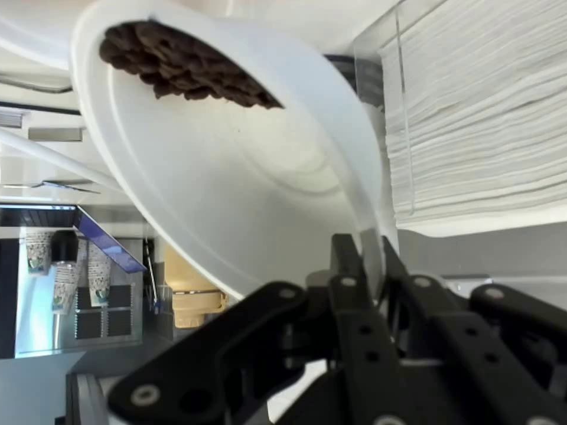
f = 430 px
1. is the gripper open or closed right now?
it's closed on the rim of the white bowl.
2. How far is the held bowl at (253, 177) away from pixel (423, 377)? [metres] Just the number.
0.16
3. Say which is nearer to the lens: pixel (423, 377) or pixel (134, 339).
pixel (423, 377)
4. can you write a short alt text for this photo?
a black gripper holds a tilted white bowl with small dark brown pieces in it, next to a stack of white paper.
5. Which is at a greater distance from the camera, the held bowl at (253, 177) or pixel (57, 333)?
pixel (57, 333)
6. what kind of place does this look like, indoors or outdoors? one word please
indoors
